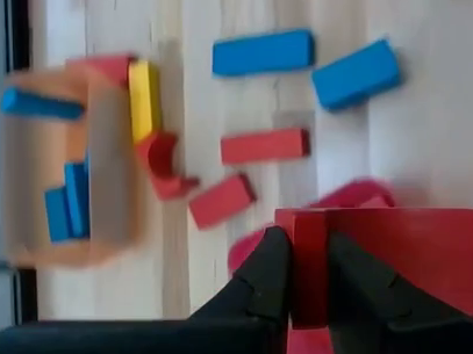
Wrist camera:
Q1. Horizontally in the photo, is the path from the yellow block @ [143, 71] to the red block @ [282, 144] to the right or to the left?
A1. right

Q2. Would a 7.2 centimeters gap between the fingers be wide enough for the blue block @ [276, 52]?
A2. Yes

Q3. To land on the red block @ [282, 144], should the blue block @ [276, 52] move up or down on screen?
A3. down

Q4. Based on the image, is the red block @ [282, 144] less than 1.4 centimeters across?
A4. No

Q5. Horizontally, relative to the blue block @ [276, 52], is the yellow block @ [143, 71] left or right in the picture?
A5. left

Q6. Is the yellow block @ [143, 71] less than 5 centimeters wide from edge to edge?
A6. Yes

